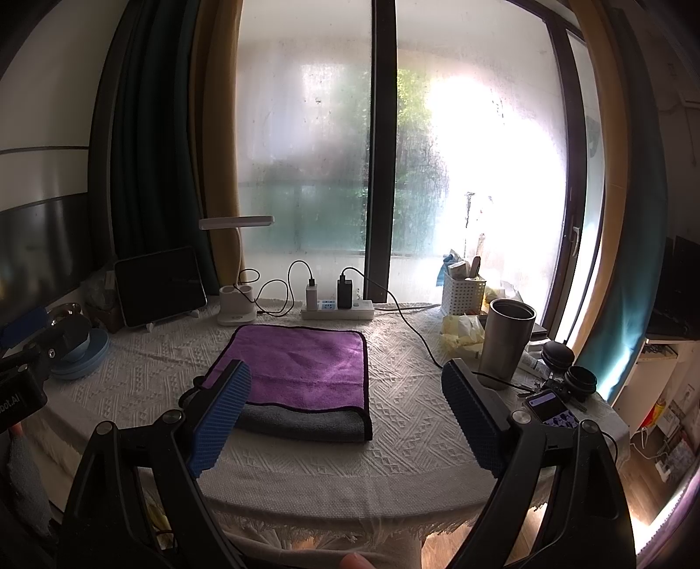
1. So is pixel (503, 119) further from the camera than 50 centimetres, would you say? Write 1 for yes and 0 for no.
1
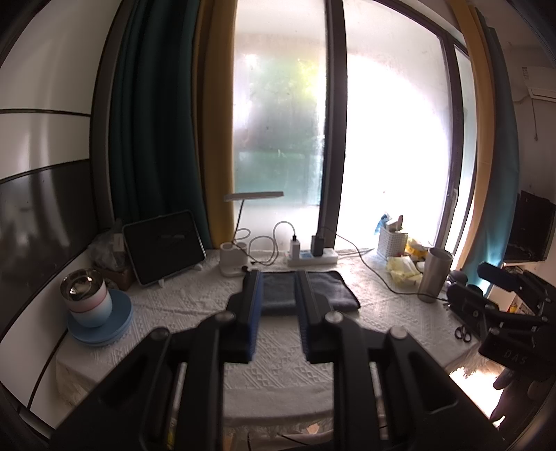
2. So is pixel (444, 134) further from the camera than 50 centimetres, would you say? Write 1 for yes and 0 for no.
1
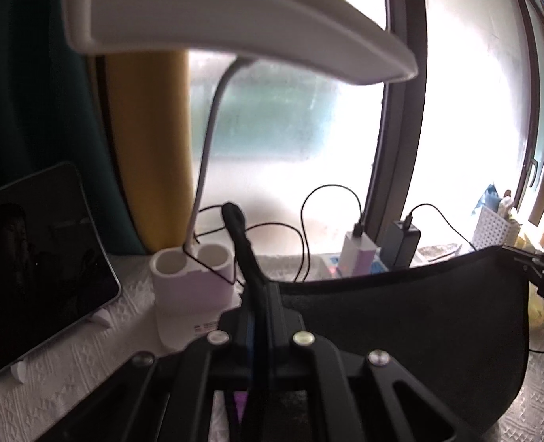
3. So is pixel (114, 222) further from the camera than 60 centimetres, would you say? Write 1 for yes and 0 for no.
0
